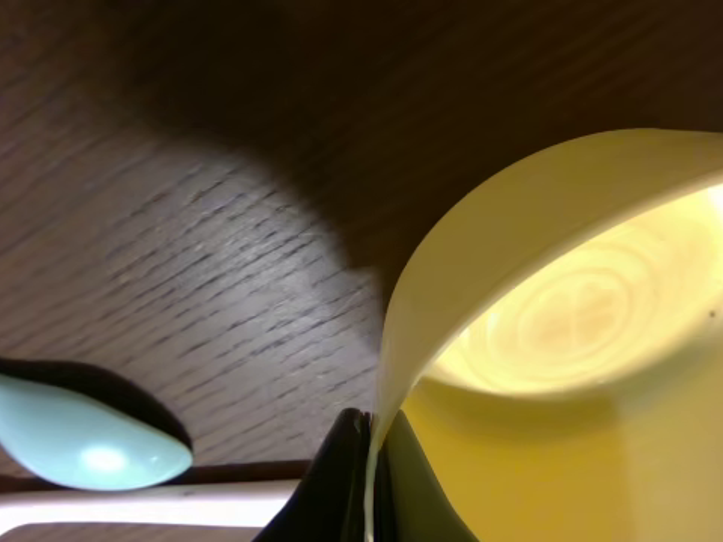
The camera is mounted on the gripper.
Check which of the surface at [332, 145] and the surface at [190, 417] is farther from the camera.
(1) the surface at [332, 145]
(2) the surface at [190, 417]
2

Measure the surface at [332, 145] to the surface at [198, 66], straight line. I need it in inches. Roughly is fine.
1 in

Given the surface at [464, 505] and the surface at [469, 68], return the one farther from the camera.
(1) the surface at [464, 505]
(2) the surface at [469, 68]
1

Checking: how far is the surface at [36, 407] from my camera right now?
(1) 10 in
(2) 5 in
2

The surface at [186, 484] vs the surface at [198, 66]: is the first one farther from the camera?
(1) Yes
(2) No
1

